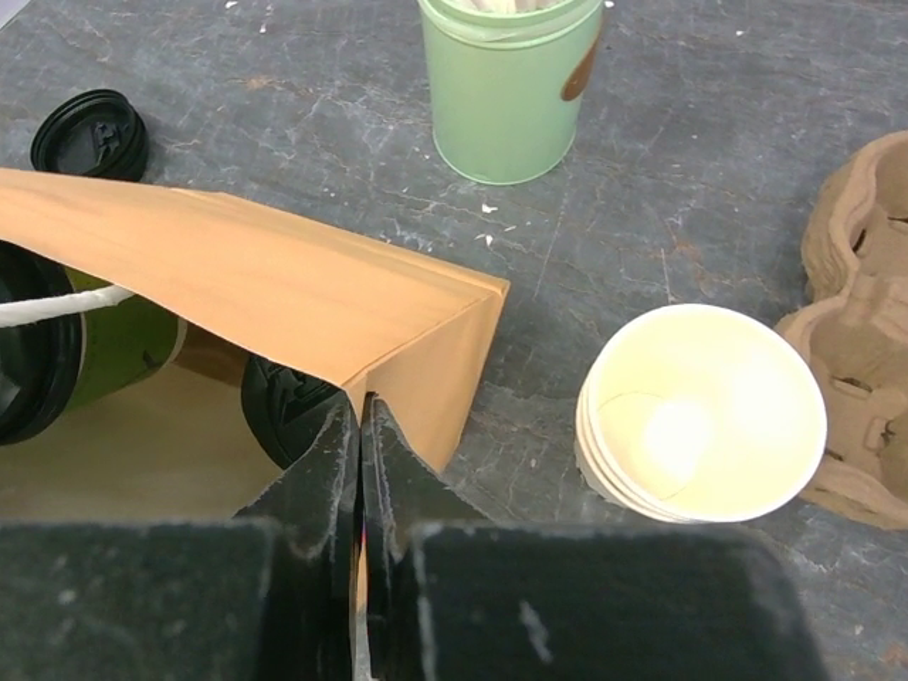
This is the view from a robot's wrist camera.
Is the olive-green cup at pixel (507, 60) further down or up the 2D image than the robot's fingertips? The olive-green cup at pixel (507, 60) is further up in the 2D image.
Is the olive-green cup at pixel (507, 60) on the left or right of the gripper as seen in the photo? The olive-green cup at pixel (507, 60)? right.
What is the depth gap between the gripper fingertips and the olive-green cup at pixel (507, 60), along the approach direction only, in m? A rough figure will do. The olive-green cup at pixel (507, 60): 0.25 m.
